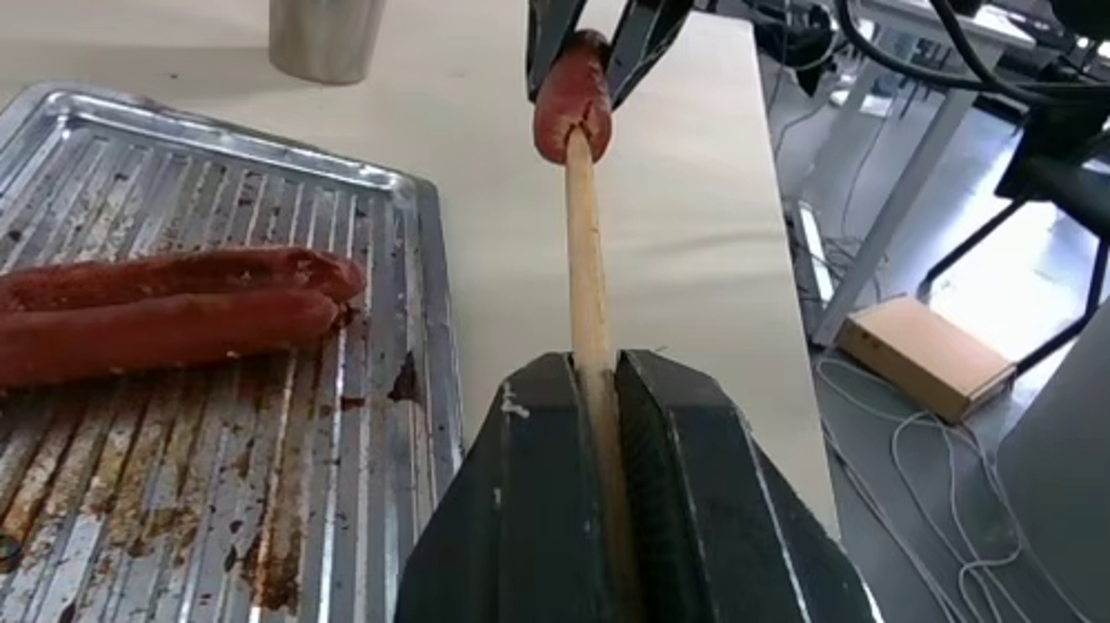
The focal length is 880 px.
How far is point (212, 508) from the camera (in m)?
0.180
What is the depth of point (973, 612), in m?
1.342
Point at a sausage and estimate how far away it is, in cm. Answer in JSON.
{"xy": [7, 352], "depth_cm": 18.8}
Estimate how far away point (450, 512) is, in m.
0.071
